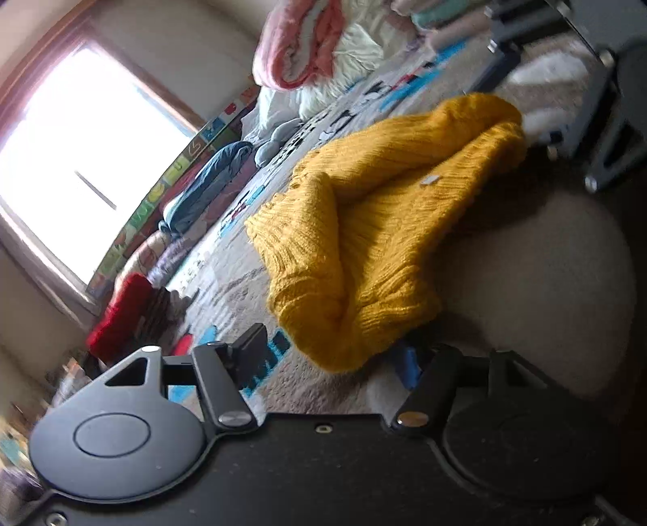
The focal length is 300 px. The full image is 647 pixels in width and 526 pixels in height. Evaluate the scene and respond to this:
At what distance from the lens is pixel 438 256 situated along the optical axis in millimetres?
151

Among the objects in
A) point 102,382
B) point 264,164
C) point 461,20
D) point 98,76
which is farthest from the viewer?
point 98,76

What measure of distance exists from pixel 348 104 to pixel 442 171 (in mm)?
629

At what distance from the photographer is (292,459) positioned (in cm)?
4.9

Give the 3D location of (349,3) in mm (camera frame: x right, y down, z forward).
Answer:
(82, -862, 734)

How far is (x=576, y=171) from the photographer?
0.109m

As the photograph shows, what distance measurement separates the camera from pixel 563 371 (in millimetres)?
74

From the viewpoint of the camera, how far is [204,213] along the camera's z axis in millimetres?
1288

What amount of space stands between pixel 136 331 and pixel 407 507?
0.582m

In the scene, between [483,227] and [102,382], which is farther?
[483,227]

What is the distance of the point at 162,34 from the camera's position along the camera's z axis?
1383 millimetres

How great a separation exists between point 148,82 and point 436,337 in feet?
6.931

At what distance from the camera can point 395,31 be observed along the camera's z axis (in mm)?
653

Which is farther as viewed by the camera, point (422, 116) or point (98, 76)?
point (98, 76)

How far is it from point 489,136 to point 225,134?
184.3 cm

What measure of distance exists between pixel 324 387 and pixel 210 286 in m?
0.373

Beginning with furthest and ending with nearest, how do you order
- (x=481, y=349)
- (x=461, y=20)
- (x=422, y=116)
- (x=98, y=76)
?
(x=98, y=76) → (x=461, y=20) → (x=422, y=116) → (x=481, y=349)

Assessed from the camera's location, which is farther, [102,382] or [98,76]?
[98,76]

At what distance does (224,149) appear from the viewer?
1364 mm

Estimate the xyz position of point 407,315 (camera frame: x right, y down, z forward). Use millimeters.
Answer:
(30, 20, 107)

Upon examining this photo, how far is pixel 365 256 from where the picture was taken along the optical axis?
0.166 m

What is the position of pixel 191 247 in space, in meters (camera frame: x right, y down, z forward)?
(-0.588, -0.058, 1.239)

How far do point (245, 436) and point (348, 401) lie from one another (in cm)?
8.7
